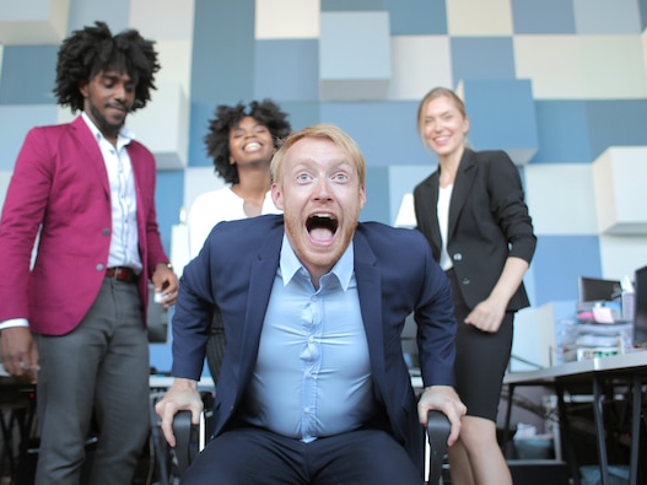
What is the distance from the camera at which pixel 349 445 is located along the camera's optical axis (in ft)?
4.87

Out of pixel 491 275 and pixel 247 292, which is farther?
pixel 491 275

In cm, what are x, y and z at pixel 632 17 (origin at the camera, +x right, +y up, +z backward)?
(263, 191, -574)

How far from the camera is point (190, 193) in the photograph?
5.25m

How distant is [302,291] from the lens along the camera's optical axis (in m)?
1.59

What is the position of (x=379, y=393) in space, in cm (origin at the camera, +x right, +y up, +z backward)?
(13, -34, -152)

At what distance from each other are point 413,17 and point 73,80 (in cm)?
377

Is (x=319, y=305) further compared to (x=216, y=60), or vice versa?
(x=216, y=60)

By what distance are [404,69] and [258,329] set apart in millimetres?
4471

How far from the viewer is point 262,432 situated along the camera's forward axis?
5.06 feet

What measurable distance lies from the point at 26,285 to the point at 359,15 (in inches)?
156

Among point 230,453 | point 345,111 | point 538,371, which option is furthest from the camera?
point 345,111

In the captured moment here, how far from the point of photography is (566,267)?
5185mm

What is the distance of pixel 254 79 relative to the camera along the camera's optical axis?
5.56 metres

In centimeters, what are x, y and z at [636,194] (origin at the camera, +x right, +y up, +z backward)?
(231, 35, -499)

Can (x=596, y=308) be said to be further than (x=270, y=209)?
Yes

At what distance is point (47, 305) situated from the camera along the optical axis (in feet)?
7.07

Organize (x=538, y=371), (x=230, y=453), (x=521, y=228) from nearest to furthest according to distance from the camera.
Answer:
(x=230, y=453), (x=521, y=228), (x=538, y=371)

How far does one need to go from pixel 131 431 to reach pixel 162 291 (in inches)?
19.9

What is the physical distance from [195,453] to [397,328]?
0.54m

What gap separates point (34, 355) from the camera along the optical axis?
6.75 feet

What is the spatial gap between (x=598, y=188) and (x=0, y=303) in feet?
14.9

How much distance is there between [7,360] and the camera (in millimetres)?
2013
